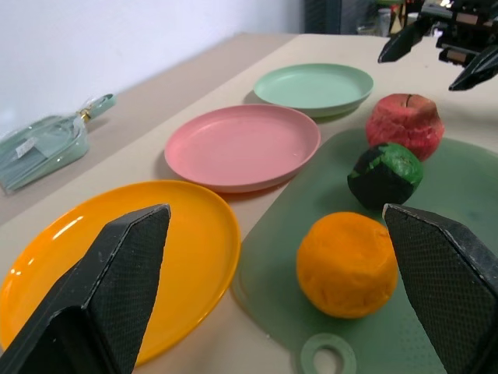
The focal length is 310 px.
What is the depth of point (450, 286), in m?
0.069
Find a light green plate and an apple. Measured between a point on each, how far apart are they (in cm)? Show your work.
Light green plate: at (320, 89), depth ≈ 51.8 cm
Apple: at (405, 120), depth ≈ 29.4 cm
Difference across the image ≈ 10.5 cm
Depth difference = 51.8 − 29.4 = 22.4 cm
Distance = √(difference across the image² + depth difference²) = √(10.5² + 22.4²) = 24.7 cm
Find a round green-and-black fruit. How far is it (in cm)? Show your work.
Position in the image: (386, 174)
Edge pixels: (359, 202), (410, 151)
Size in pixels = √((410 − 359)² + (202 − 151)²) = 72 px
Actual size ≈ 6.0 cm
Distance = focal length × actual size / size in pixels = 310 × 6.0 / 72 = 25.8 cm
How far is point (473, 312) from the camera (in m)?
0.062
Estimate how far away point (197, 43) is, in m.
0.791
